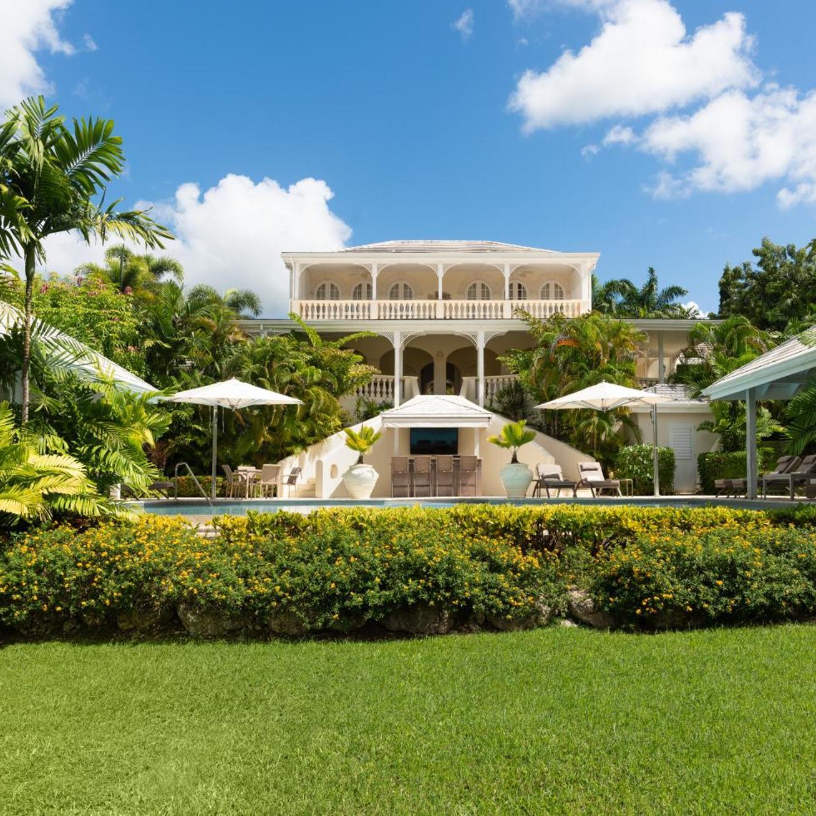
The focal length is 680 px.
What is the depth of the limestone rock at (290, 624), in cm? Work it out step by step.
Edge pixels: (267, 624), (306, 624)
Real size ≈ 35.2 cm
Apparent size = 306 − 267 = 39 px
Distance = focal length × real size / apparent size = 680 × 35.2 / 39 = 613.7 cm
